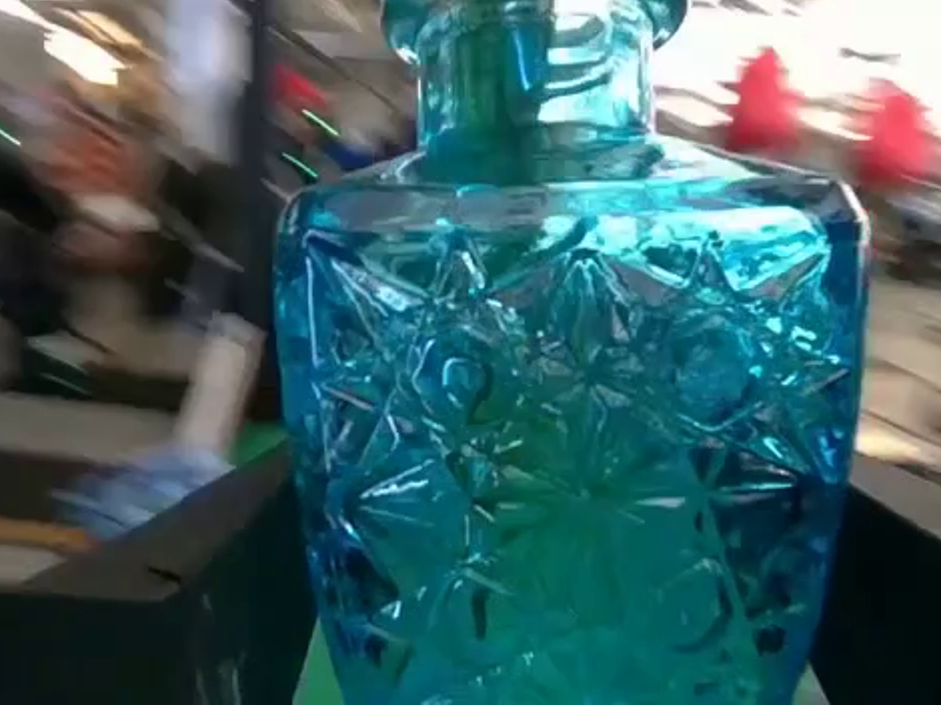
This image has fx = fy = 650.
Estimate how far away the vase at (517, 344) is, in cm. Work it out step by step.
Actual span: about 6.2 cm
Endpoints: (279, 344), (861, 344)
Apparent span = 861 - 279 = 582 px
Depth = focal length * actual span / apparent span = 650 * 6.2 / 582 = 6.9 cm
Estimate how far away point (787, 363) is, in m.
0.068
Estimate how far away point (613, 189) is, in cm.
6.7
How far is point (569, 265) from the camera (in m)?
0.065
